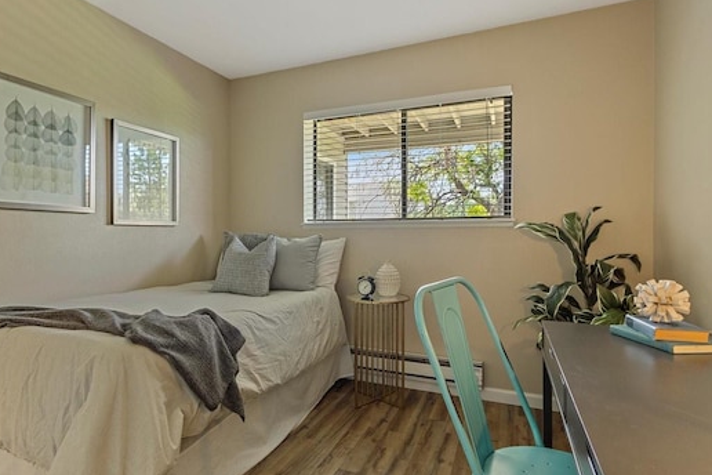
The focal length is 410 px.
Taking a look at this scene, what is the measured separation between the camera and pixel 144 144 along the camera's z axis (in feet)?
8.85

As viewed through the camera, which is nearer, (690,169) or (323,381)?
(690,169)

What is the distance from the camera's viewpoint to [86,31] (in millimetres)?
2324

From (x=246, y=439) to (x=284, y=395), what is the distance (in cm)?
37

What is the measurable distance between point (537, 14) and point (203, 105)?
2.46m

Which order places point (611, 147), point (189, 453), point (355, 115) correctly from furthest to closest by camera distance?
1. point (355, 115)
2. point (611, 147)
3. point (189, 453)

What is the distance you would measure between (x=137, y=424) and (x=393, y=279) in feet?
5.92

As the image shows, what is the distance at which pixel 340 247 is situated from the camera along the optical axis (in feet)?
9.95

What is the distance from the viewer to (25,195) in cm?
199

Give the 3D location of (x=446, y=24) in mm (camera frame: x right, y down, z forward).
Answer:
(573, -1369, 2672)

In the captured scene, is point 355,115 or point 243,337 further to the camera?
point 355,115

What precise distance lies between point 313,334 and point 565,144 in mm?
1951

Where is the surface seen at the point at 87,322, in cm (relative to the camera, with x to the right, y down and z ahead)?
(-103, 33, 149)

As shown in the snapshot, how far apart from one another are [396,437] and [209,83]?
9.74 feet

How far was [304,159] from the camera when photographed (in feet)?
10.7

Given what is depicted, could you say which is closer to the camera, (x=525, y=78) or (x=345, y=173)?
(x=525, y=78)

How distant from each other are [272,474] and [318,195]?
6.71 feet

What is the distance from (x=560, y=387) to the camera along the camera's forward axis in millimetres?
1031

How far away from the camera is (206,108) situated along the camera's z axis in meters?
3.27

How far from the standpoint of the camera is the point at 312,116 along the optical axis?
3203 millimetres

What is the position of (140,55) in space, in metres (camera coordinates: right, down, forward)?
(-1.46, -1.22, 2.67)

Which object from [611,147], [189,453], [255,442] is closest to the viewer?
[189,453]

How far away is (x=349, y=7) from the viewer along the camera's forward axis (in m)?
2.44
